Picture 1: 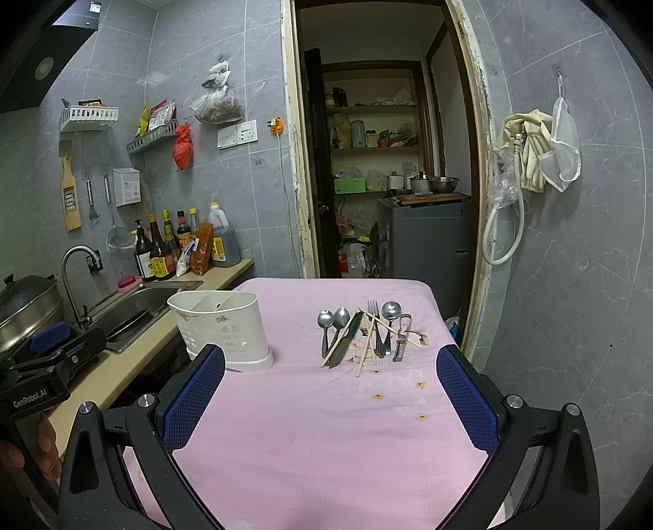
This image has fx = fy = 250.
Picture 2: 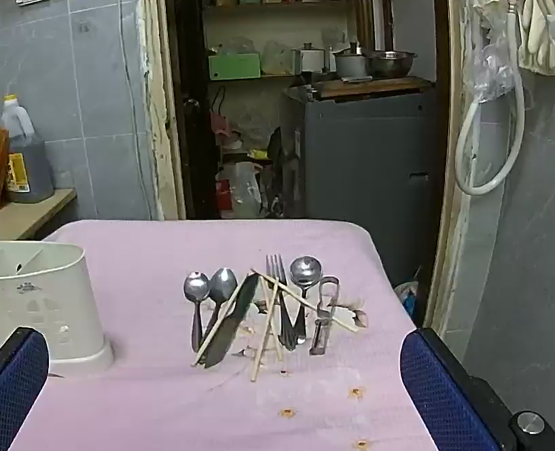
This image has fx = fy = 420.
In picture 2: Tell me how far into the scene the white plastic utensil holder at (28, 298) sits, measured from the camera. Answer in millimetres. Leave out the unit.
333
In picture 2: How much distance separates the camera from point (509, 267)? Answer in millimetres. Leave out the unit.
933
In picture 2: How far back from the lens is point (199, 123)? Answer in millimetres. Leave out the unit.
1662
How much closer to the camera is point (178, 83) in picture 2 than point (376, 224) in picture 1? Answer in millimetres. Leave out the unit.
827
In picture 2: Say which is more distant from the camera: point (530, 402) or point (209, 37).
point (209, 37)
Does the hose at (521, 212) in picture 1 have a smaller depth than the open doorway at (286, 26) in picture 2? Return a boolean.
True
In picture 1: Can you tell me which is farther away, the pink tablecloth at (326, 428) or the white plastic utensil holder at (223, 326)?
white plastic utensil holder
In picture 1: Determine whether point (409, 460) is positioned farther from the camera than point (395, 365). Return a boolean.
False
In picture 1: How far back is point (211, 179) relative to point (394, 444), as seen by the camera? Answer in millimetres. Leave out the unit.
645
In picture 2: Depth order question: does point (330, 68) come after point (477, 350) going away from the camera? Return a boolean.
True
